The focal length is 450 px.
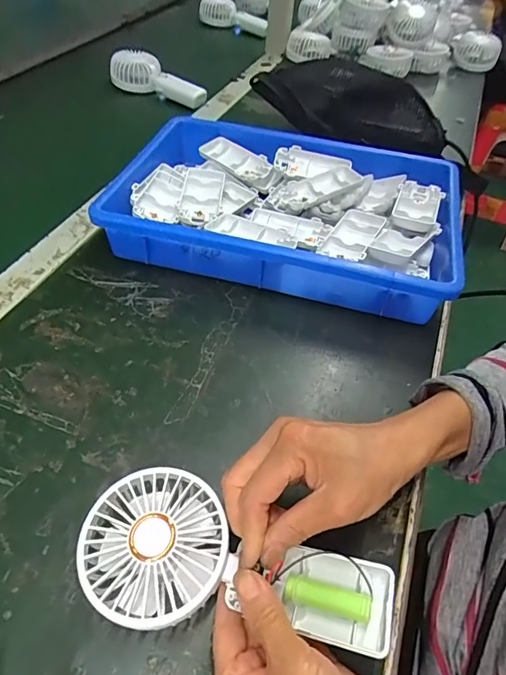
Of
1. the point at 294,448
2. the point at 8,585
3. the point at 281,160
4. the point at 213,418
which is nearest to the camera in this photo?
the point at 294,448

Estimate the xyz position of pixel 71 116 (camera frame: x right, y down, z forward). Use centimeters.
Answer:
(-38.8, -47.3, 96.1)

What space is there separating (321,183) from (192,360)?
28.5 cm

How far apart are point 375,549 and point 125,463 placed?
7.51 inches

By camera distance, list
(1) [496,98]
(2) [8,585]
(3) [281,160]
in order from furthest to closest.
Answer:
(1) [496,98]
(3) [281,160]
(2) [8,585]

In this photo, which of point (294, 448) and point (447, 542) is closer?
point (294, 448)

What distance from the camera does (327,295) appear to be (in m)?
0.455

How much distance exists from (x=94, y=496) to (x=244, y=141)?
0.493m

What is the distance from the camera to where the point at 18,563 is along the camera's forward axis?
0.290 metres

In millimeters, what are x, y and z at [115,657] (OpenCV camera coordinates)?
(-80, 186, 261)

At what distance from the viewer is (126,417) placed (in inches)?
14.42

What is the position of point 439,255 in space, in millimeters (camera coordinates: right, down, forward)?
(202, -89, 486)

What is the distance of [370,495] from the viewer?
10.15 inches

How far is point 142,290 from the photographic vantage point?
0.467 meters

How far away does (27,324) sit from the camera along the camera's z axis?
1.405 feet

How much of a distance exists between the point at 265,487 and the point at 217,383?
0.490ft

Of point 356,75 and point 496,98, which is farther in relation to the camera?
point 496,98

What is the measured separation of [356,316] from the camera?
45.7 centimetres

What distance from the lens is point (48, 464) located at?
1.100ft

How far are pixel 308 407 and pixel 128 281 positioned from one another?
0.235 meters

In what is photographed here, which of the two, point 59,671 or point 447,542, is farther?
point 447,542

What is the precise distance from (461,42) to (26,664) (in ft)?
4.029

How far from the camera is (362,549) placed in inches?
12.09
